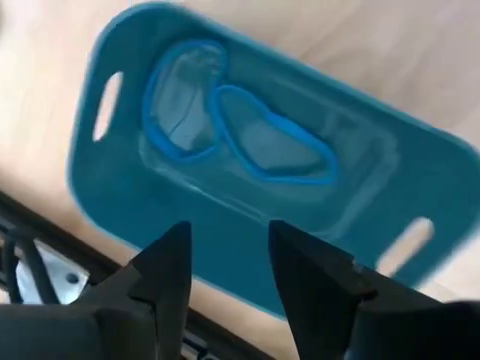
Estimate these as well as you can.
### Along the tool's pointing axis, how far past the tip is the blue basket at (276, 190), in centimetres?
8

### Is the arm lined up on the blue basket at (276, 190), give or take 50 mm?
Yes.

